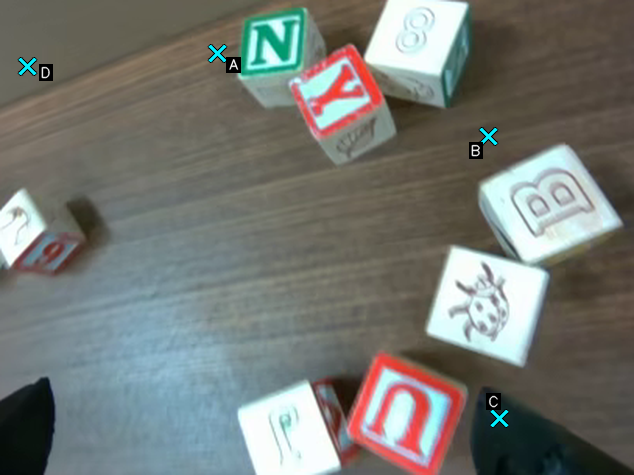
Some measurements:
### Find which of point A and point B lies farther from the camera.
Point A is deeper.

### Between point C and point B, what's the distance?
Estimated: 0.144m.

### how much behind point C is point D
0.187m, approximately.

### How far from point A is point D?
Around 0.118m, point to point.

